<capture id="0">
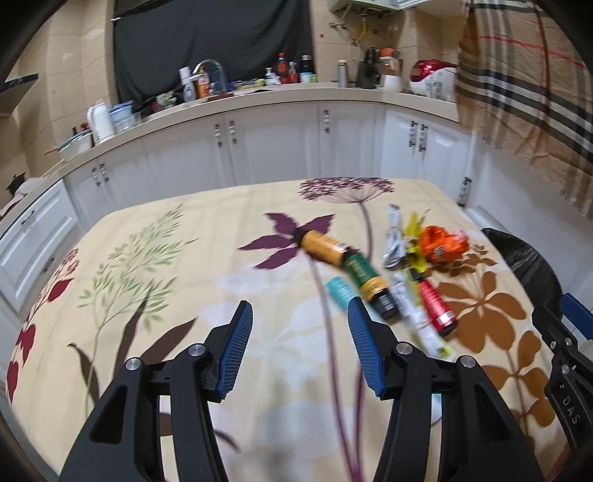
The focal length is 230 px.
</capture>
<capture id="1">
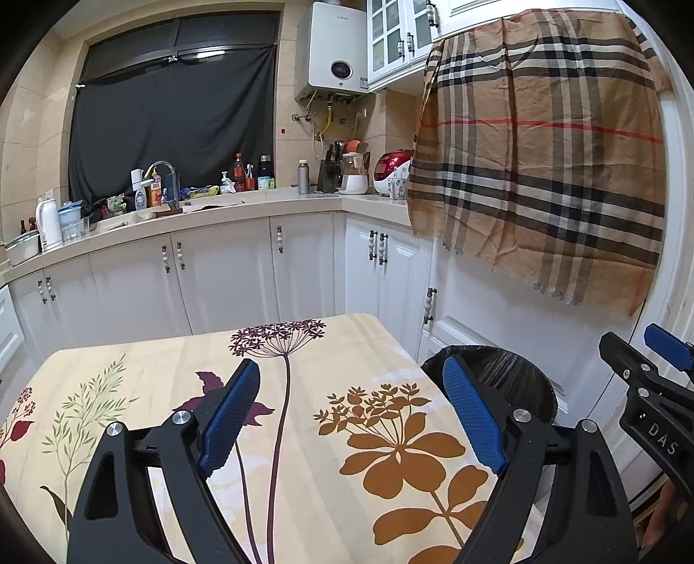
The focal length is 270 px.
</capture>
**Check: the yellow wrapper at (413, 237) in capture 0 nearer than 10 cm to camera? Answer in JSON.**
{"estimate": false}

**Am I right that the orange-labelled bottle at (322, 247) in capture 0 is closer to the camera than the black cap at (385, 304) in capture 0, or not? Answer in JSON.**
{"estimate": false}

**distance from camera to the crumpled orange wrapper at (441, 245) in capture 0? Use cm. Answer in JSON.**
{"estimate_cm": 20.4}

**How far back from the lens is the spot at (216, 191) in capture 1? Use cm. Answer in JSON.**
{"estimate_cm": 138.7}

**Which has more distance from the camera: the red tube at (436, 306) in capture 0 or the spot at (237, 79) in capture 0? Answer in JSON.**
{"estimate": "spot at (237, 79) in capture 0"}

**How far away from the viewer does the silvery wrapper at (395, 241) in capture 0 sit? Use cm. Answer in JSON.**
{"estimate_cm": 24.3}

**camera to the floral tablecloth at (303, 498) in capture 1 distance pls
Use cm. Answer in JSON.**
{"estimate_cm": 18.6}

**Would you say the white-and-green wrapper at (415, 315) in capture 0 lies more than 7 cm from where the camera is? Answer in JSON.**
{"estimate": true}

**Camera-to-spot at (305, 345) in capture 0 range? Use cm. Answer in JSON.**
{"estimate_cm": 17.1}

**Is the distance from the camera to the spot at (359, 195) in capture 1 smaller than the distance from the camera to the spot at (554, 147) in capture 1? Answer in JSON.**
{"estimate": false}

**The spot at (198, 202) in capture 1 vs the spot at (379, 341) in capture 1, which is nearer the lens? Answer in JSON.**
{"estimate": "spot at (379, 341) in capture 1"}

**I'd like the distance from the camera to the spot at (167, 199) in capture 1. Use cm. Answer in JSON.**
{"estimate_cm": 122.3}

